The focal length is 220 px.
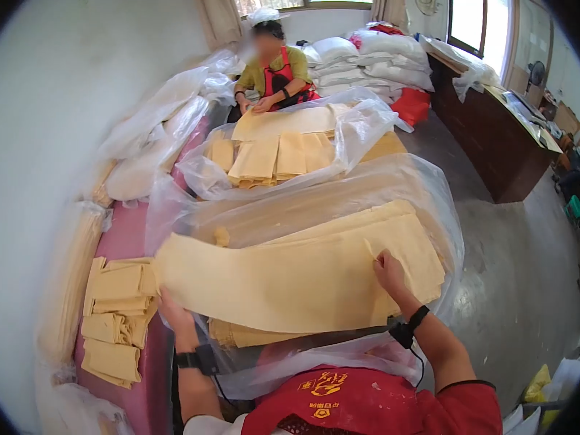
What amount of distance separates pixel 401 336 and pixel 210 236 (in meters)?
0.695

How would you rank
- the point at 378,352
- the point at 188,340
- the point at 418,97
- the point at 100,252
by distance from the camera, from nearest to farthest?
the point at 188,340, the point at 378,352, the point at 100,252, the point at 418,97

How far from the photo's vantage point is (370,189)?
80.7 cm

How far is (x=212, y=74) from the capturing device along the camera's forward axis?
1324mm

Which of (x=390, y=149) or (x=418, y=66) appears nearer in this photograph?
(x=390, y=149)

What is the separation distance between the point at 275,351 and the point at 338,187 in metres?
0.607

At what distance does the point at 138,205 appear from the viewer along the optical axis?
77.5 centimetres

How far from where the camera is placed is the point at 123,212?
2.554ft

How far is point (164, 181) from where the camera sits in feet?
2.345

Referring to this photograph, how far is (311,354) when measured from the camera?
0.461m

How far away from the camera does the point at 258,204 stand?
2.634ft

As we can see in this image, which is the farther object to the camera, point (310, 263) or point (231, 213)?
point (231, 213)

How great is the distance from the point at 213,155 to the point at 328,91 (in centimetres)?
144.3

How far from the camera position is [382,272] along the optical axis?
0.514 meters

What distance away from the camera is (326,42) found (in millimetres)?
1597

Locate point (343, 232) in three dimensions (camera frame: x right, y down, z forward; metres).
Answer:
(0.161, 0.045, 0.660)

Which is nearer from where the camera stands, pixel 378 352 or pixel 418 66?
pixel 378 352

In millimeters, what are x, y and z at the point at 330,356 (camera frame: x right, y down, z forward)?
(99, 331, 449)

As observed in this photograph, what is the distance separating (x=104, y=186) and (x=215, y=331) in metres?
0.817

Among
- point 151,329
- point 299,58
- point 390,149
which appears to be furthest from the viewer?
point 299,58

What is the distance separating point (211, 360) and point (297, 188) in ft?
2.077

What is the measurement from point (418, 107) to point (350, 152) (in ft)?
5.127

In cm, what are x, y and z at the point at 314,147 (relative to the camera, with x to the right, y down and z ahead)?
(10.8, -30.3, 92.5)
